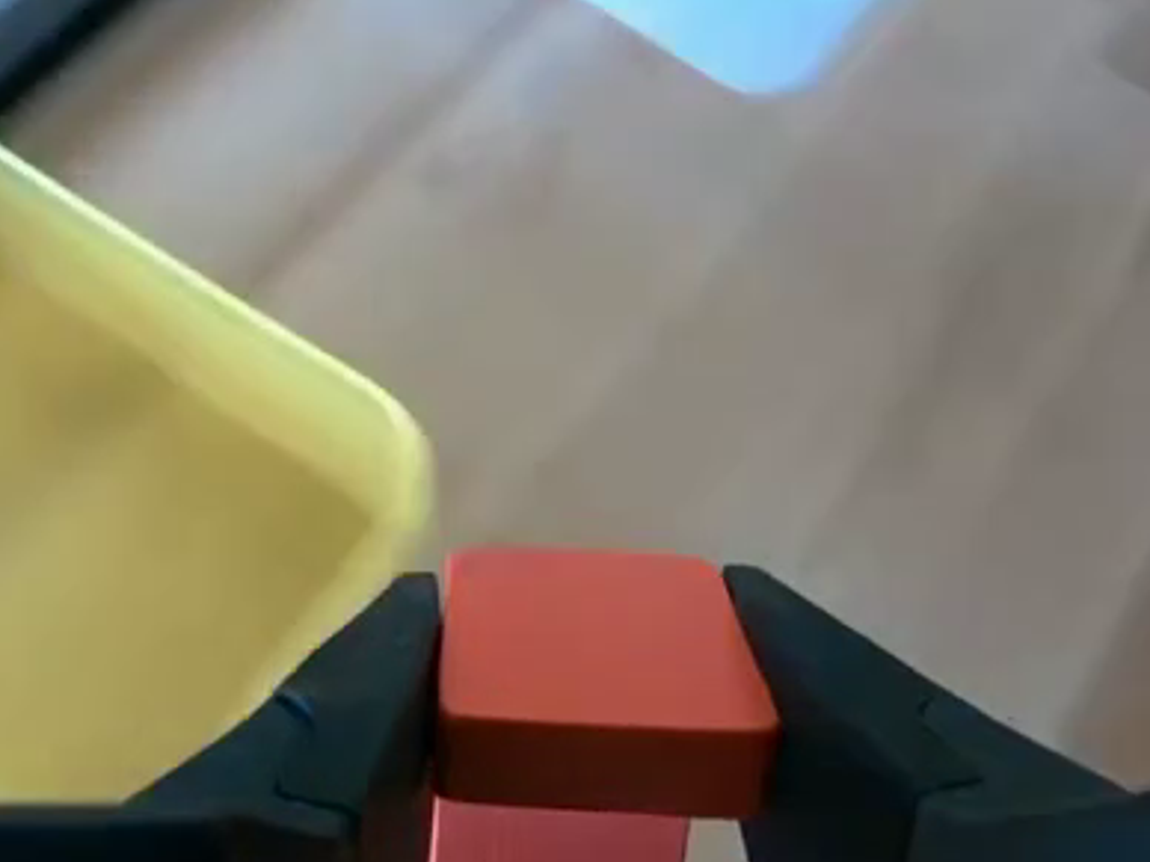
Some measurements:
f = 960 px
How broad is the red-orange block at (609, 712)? 0.029 m.
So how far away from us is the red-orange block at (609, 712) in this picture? 0.080 m.
